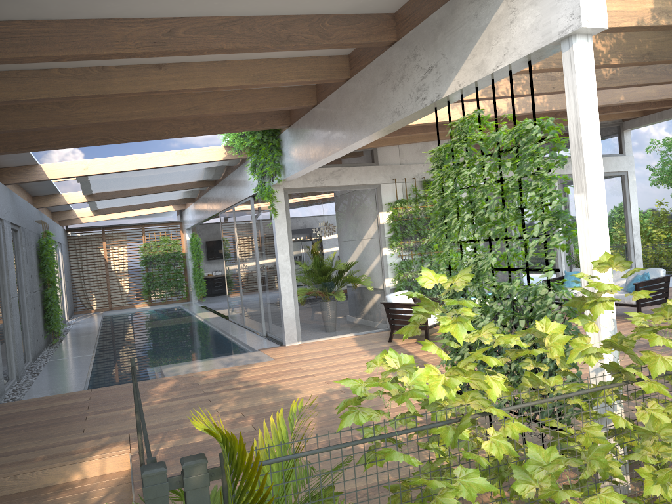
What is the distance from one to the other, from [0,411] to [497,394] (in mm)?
6582

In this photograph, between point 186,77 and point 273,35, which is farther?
point 186,77

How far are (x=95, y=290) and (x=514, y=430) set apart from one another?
21529 mm

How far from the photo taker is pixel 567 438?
2.63m

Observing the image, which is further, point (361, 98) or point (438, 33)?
point (361, 98)

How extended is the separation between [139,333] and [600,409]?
1256cm

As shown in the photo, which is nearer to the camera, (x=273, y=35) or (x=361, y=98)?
(x=273, y=35)

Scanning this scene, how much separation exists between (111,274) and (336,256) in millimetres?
14500

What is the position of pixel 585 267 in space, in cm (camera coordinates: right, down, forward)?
(149, 9, 346)

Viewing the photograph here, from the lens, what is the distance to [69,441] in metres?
5.48

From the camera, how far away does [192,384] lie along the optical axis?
7486mm

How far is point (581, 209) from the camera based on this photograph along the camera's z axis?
3.45 m

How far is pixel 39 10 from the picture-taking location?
162 inches

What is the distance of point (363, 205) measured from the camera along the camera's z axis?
10424 mm

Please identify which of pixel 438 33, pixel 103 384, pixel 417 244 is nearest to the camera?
pixel 438 33

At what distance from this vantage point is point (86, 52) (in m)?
4.38

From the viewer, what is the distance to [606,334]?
341 centimetres

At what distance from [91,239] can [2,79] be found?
695 inches

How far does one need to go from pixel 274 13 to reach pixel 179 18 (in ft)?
2.56

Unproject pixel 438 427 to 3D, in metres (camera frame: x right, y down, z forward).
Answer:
(0.42, 0.72, 2.39)

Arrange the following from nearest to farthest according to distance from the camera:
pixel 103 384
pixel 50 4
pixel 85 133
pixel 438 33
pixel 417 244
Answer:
pixel 50 4 < pixel 438 33 < pixel 85 133 < pixel 103 384 < pixel 417 244

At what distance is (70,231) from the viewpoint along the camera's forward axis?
827 inches

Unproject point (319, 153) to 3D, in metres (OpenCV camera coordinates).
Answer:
(-0.21, -1.25, 7.44)
